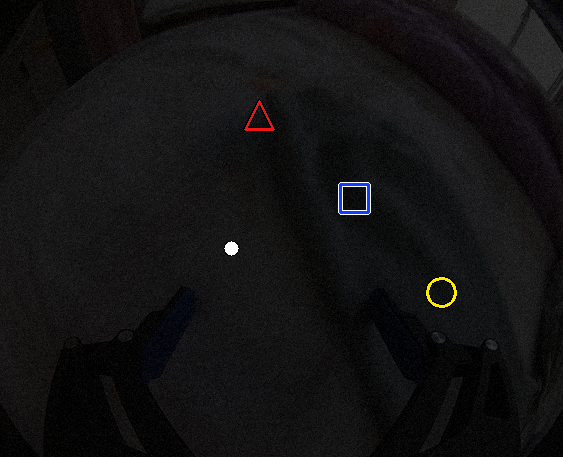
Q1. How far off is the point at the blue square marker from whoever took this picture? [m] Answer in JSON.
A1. {"answer_m": 0.110}

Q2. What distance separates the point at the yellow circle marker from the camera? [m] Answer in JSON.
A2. {"answer_m": 0.102}

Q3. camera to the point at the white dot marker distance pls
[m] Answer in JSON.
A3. {"answer_m": 0.099}

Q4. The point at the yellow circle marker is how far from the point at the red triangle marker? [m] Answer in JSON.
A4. {"answer_m": 0.159}

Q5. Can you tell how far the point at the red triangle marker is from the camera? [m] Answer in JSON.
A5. {"answer_m": 0.131}

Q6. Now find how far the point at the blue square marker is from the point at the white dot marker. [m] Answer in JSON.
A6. {"answer_m": 0.067}

